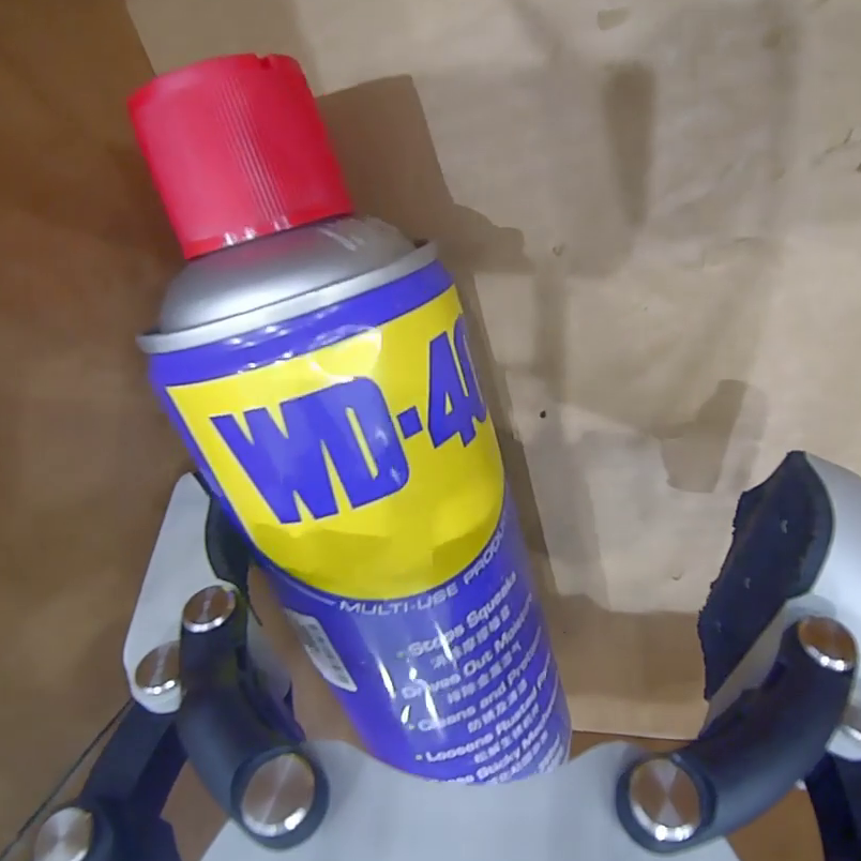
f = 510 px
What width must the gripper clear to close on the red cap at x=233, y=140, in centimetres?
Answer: 3.3 cm.
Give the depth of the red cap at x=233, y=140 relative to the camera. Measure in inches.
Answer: 3.4 in.
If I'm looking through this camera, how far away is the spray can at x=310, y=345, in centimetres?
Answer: 8.6 cm.
